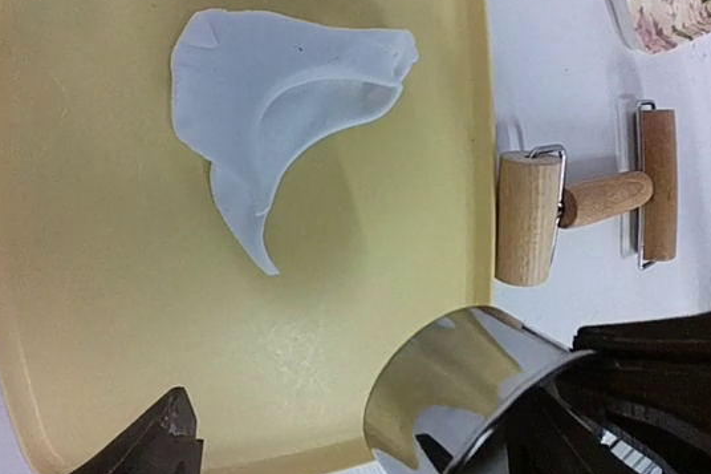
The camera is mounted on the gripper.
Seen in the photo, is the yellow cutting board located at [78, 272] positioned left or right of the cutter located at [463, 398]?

Left

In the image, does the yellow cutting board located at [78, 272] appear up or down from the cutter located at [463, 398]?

Up

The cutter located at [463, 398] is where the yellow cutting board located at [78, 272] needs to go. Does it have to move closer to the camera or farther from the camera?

Closer

